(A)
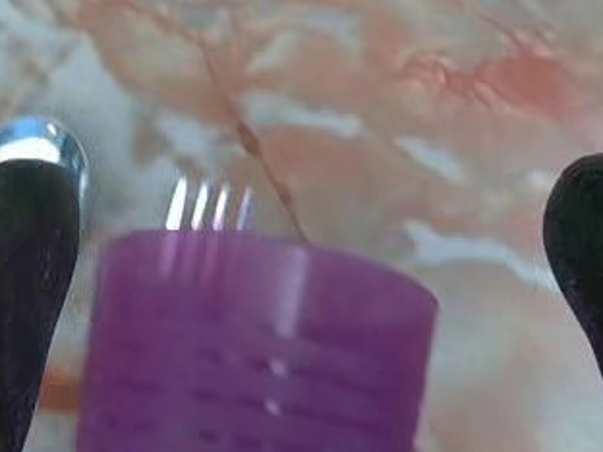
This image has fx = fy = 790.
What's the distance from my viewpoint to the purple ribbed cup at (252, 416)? 0.125 metres
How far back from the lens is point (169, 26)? 0.258 metres
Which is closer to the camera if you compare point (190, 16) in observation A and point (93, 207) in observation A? Point (93, 207) in observation A
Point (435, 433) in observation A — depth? 0.199 metres
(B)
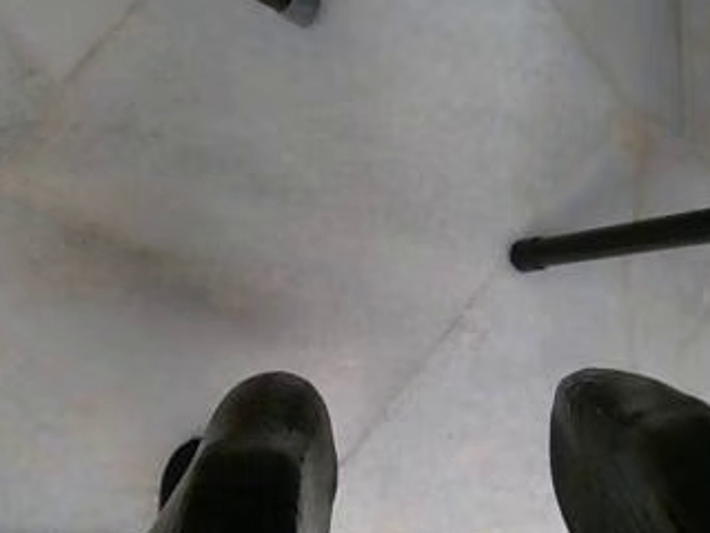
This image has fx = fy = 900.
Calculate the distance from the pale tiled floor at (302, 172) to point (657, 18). 0.294 metres
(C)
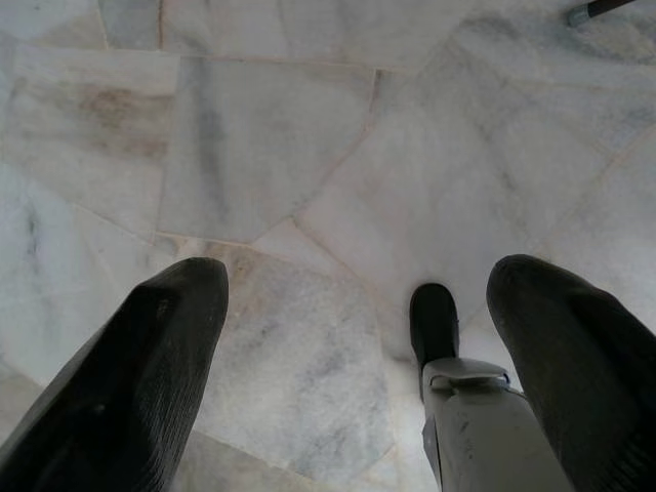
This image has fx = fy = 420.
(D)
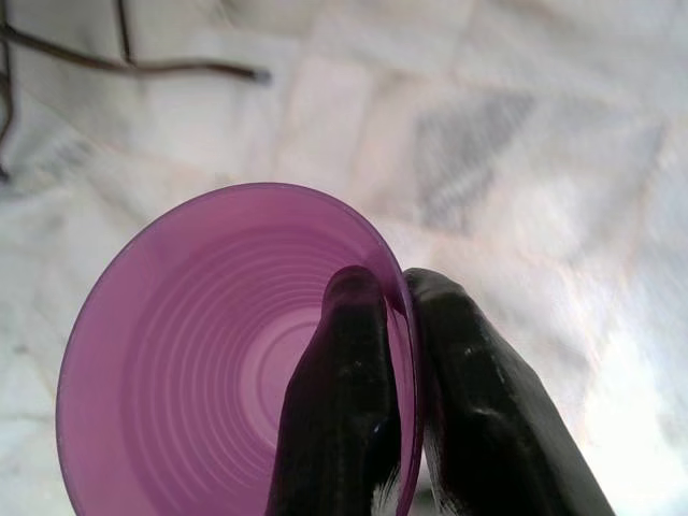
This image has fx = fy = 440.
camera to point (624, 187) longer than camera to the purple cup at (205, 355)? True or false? True
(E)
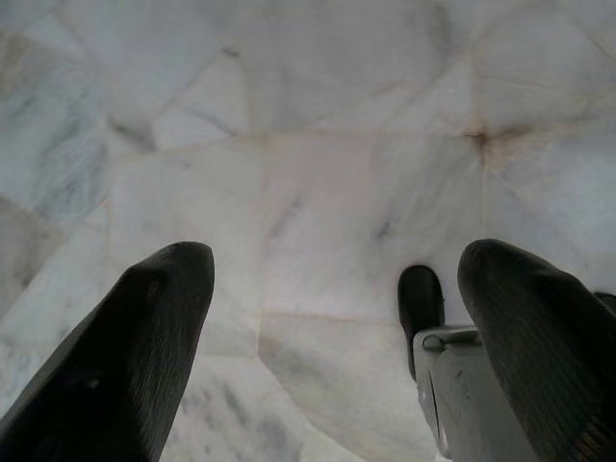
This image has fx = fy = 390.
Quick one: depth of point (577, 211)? 0.614 metres
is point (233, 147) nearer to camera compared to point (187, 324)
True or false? False
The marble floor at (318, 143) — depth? 0.689 metres
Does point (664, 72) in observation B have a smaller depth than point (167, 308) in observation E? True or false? False
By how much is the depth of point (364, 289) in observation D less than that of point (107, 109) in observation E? 0.738 metres
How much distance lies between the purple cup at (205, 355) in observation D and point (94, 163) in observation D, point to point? 0.909 metres
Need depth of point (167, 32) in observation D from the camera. 0.902 metres
